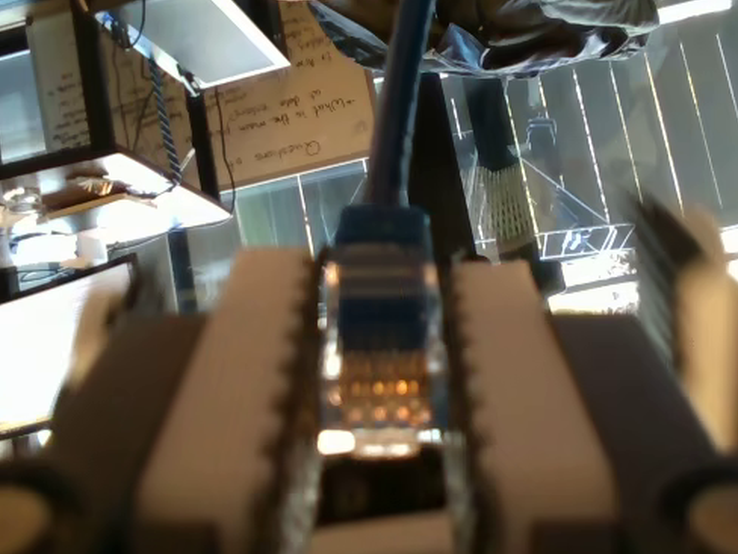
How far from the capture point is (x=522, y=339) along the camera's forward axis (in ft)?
0.299

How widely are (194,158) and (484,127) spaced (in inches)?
31.44

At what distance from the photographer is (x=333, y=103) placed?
2471mm

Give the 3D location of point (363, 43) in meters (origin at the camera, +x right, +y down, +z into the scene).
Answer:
(-0.012, -0.520, 2.059)

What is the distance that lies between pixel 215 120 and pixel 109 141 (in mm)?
815

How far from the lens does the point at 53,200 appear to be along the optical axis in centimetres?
187.0

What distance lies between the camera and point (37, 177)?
1.745 meters

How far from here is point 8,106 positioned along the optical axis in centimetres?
261.1

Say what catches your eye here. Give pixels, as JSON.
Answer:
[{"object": "translucent plug", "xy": [377, 351]}]

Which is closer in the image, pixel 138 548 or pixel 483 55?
pixel 138 548

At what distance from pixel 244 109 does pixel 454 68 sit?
0.695 metres

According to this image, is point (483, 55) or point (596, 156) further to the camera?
point (596, 156)

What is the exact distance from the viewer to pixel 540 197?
292.9 cm

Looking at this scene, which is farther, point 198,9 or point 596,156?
point 596,156

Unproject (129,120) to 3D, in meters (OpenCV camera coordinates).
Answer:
(-0.622, -0.406, 2.423)

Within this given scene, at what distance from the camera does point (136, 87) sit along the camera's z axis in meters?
2.426

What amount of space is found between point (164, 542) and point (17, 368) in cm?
221.0

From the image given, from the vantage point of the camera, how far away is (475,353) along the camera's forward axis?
0.289 ft
